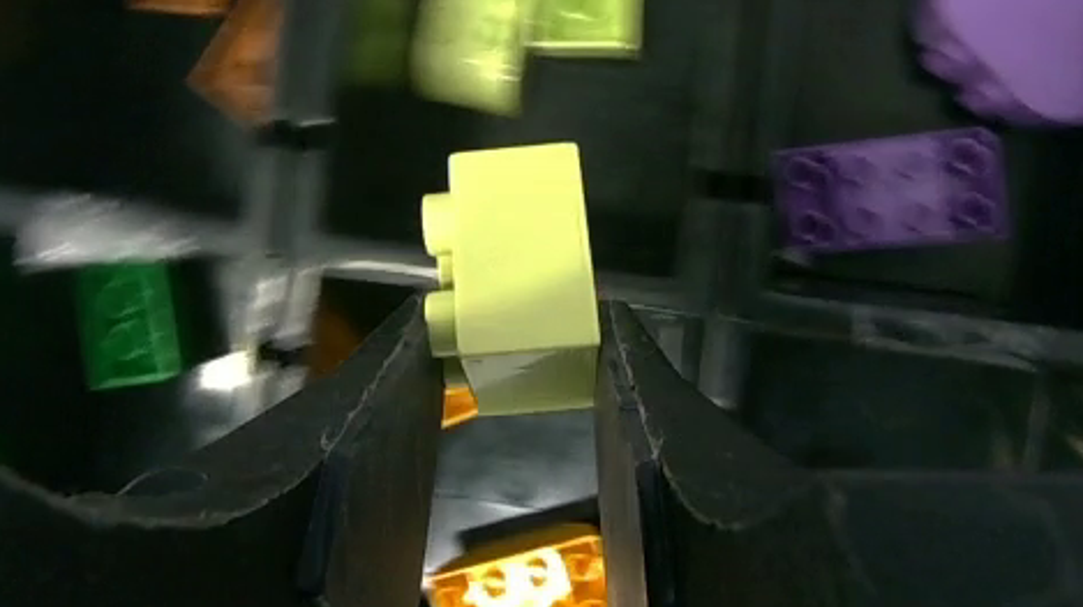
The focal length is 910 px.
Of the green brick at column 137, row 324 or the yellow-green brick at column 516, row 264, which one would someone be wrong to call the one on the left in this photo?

the yellow-green brick

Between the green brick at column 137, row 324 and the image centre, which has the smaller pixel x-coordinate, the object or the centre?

the object

